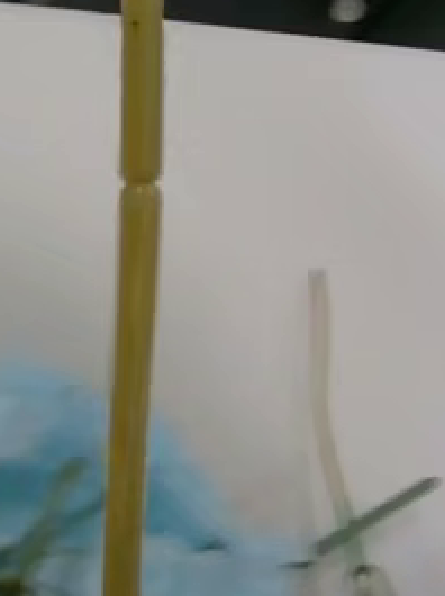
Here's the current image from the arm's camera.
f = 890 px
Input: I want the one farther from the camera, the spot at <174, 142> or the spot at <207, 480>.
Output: Of the two, the spot at <174, 142> and the spot at <207, 480>, the farther is the spot at <174, 142>.
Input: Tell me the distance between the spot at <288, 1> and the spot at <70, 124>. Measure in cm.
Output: The distance separating the spot at <288, 1> and the spot at <70, 124> is roughly 191.7 centimeters.
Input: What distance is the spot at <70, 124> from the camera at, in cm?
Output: The spot at <70, 124> sits 43.7 centimeters from the camera.
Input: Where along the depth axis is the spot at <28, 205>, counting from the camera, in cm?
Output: In this image, the depth of the spot at <28, 205> is roughly 39.3 centimeters.
